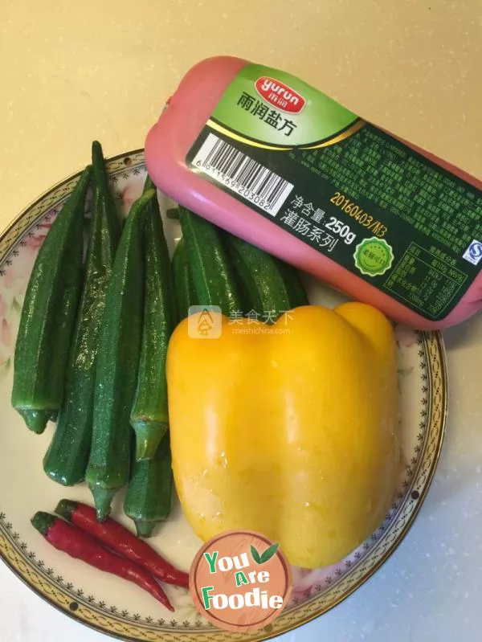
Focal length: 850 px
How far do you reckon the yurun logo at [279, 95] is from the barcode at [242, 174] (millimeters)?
32 millimeters
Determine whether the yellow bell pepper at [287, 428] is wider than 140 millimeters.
nope
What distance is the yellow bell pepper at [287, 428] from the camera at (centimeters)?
28.0 centimeters
